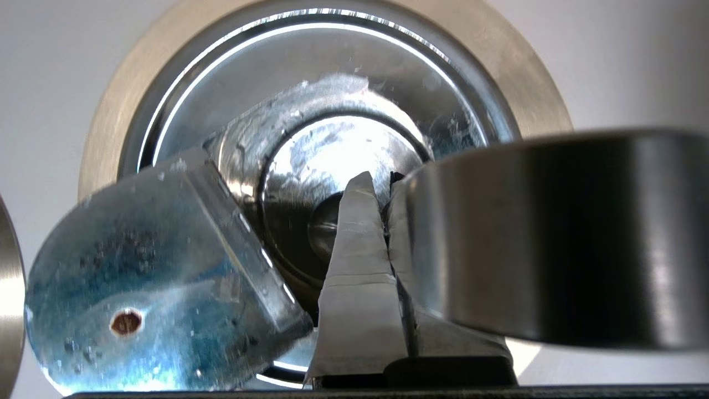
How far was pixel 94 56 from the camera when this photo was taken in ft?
0.775

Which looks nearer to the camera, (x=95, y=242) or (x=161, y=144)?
(x=95, y=242)

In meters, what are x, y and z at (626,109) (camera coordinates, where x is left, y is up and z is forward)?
(-0.161, 0.054, 0.211)

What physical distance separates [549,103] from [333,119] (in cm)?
12.7

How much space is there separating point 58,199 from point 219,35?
0.499 feet

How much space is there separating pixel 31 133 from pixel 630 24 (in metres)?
0.389

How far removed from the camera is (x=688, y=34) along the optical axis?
211 millimetres

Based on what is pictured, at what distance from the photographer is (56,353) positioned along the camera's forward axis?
153 mm

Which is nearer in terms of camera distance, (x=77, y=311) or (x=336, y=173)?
(x=77, y=311)

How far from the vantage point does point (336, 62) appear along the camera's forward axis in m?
0.218

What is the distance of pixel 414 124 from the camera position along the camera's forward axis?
21.5cm

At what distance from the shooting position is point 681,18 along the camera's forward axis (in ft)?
0.691

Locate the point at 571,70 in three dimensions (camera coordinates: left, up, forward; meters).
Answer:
(-0.129, 0.078, 0.212)

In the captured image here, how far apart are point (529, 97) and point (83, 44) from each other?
28.9cm

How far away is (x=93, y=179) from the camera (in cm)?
22.4

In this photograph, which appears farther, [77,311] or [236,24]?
[236,24]

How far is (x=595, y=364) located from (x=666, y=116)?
15.3cm

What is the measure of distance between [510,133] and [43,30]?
312 millimetres

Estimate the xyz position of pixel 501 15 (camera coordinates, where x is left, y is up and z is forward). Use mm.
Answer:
(-86, 110, 211)

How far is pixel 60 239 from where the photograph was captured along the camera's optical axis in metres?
0.160

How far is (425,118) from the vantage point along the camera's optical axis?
214mm
